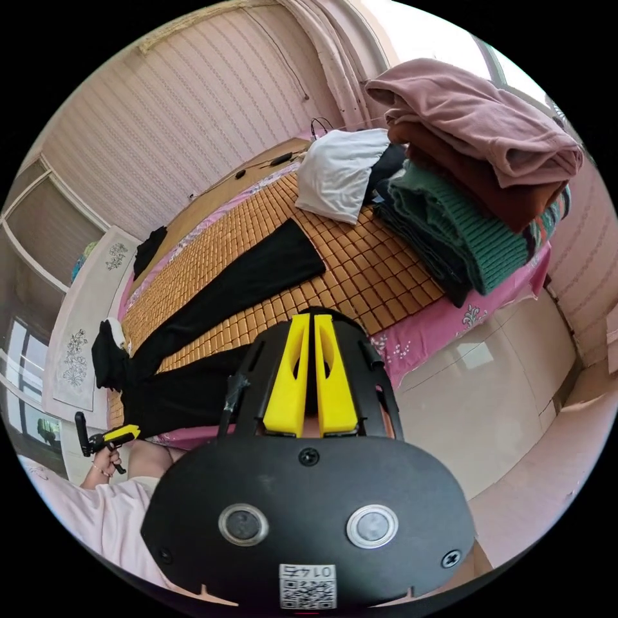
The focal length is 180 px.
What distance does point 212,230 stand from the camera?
71.5 centimetres

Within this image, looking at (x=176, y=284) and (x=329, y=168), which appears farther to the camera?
(x=176, y=284)

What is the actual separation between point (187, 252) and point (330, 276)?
79.5cm

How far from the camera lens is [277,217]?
52.8 centimetres

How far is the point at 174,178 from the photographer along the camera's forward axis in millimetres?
1122

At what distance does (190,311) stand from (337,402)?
1.880 feet

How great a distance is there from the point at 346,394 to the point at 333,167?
493mm

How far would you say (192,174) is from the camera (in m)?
1.178

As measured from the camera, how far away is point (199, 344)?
41.7 cm

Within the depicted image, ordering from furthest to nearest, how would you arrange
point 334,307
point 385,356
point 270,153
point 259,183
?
point 270,153 → point 259,183 → point 334,307 → point 385,356

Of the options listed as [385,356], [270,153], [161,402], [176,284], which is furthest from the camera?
[270,153]

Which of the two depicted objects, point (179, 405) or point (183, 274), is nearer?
point (179, 405)

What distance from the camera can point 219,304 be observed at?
0.438 meters

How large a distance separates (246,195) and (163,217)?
1412 millimetres

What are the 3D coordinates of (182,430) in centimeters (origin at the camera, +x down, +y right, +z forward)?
(30.5, -33.8, 34.9)

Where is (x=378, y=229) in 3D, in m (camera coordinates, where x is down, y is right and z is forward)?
(-0.185, 0.147, 0.351)

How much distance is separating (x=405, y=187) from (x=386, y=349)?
9.60 inches

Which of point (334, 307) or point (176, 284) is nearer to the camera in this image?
point (334, 307)

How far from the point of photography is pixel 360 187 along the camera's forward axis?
1.145ft

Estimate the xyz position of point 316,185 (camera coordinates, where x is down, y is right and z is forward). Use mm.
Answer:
(-334, 16, 396)

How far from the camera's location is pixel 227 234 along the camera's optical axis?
620mm

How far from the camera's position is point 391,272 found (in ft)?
0.993

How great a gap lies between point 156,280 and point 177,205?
1.166 meters
